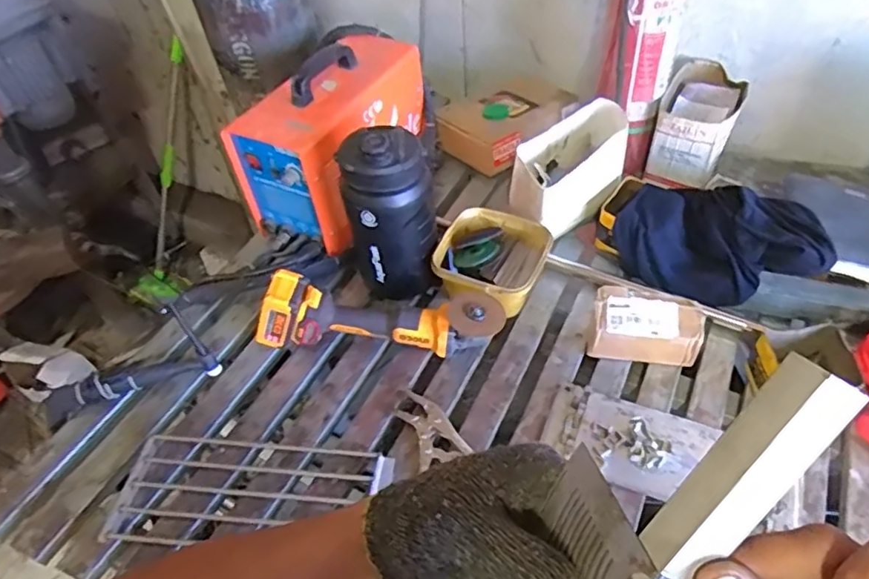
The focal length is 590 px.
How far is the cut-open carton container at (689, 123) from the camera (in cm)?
122.3
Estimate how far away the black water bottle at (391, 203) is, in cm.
95.9
